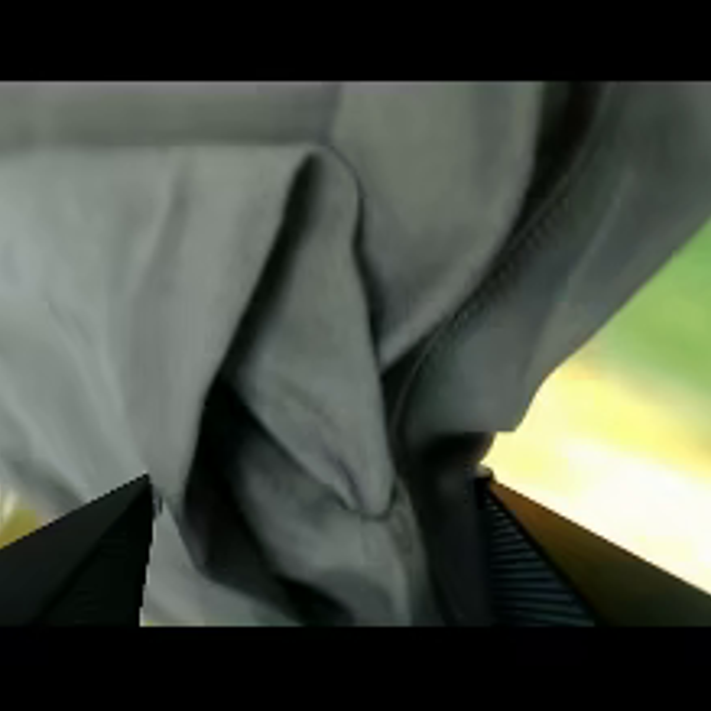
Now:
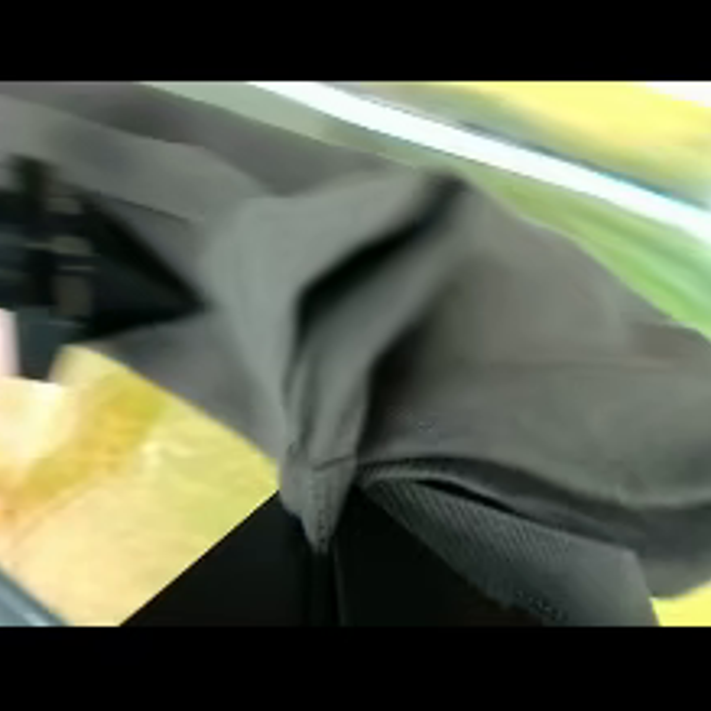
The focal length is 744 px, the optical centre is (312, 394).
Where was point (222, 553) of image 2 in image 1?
on the gripper
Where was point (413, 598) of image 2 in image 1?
on the gripper
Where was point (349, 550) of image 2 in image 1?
on the gripper
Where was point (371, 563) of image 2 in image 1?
on the gripper
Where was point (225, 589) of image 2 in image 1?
on the gripper
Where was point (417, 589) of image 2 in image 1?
on the gripper
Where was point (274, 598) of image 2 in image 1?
on the gripper
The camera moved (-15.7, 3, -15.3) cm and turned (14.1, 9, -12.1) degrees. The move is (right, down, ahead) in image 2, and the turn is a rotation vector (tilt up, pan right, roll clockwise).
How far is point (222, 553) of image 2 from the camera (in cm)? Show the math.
Match in image 1: it moves with the camera, so can't triangulate
Depth by eye ≈ 12.0 cm
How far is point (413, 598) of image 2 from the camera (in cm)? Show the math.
Match in image 1: it moves with the camera, so can't triangulate
Depth by eye ≈ 10.8 cm
